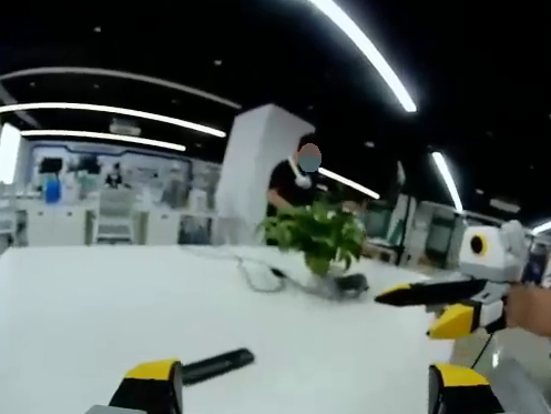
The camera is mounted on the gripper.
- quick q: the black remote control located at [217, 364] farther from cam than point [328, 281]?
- No
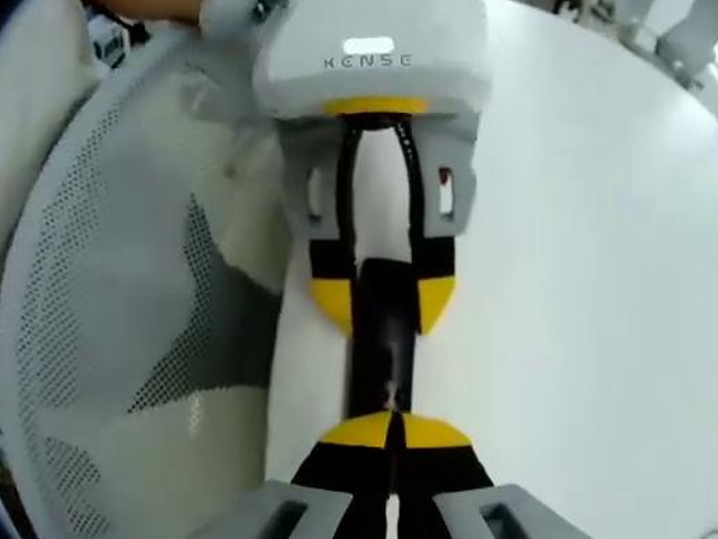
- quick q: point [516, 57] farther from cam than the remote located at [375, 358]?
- Yes
